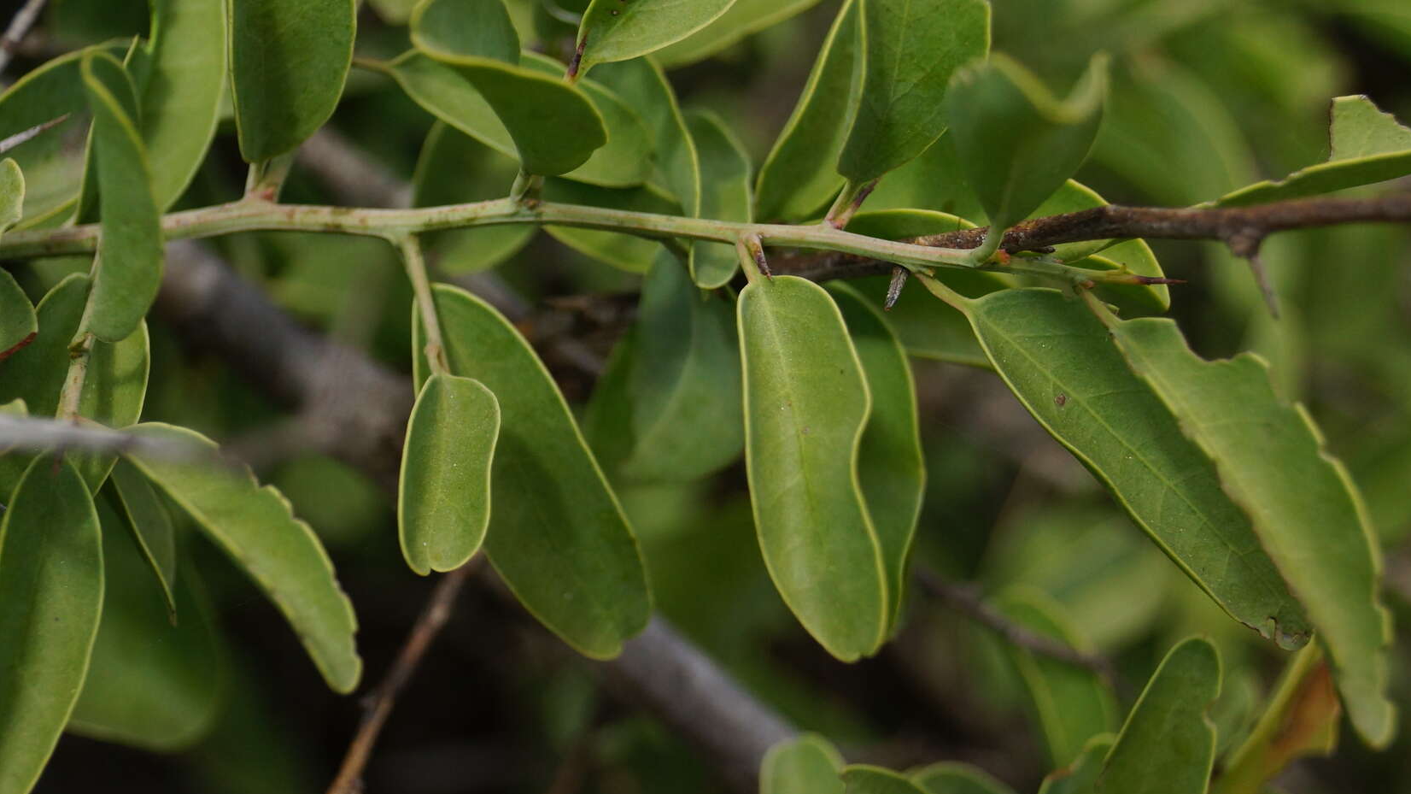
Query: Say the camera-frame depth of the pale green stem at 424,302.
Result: 123 mm.
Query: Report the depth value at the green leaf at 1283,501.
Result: 104 mm.
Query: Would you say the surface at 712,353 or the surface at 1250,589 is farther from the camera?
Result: The surface at 712,353.
